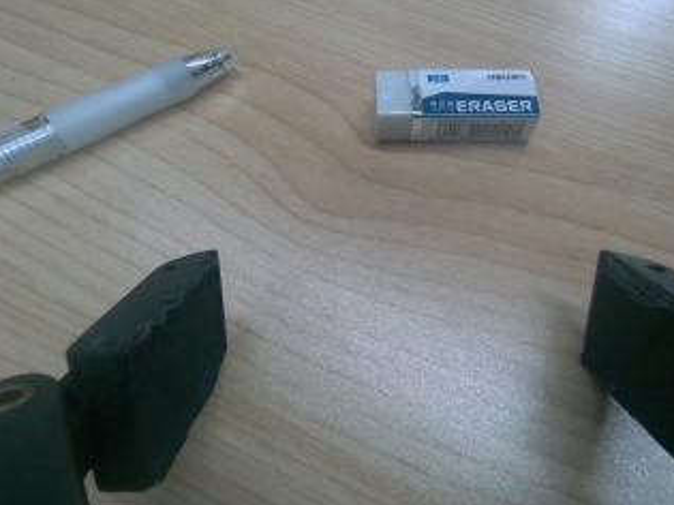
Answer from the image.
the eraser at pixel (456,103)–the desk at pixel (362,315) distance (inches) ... 2.4
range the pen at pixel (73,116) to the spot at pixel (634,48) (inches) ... 6.8
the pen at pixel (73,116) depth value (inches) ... 5.0
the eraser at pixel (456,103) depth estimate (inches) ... 4.8
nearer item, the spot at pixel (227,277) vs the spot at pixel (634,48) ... spot at pixel (227,277)
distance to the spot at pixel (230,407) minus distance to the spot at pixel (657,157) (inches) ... -1.0
